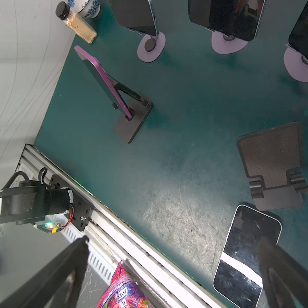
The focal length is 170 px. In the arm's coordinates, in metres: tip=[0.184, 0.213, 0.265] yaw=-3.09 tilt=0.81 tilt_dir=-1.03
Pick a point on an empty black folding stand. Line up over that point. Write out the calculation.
Empty black folding stand: at (269, 159)
Spot straight below the gripper: (232, 207)
Gap right in the picture: about 0.061 m
Gap up in the picture: about 0.064 m
Picture right, in the arm's axes = (cos(yaw), sin(yaw)) = (cos(-3.09), sin(-3.09)) = (-0.999, -0.052)
Picture up, in the arm's axes = (-sin(yaw), cos(yaw)) = (0.052, -0.999)
Move = gap right * picture right + gap up * picture up = 0.061 * (-0.999, -0.052) + 0.064 * (0.052, -0.999) = (-0.058, -0.067) m
Target = tip + move = (0.184, 0.213) + (-0.058, -0.067) = (0.126, 0.146) m
Length of the move = sqrt((-0.058)^2 + (-0.067)^2) = 0.089 m
Lined up before moving (within 0.02 m)? 0.089 >= 0.02, so no
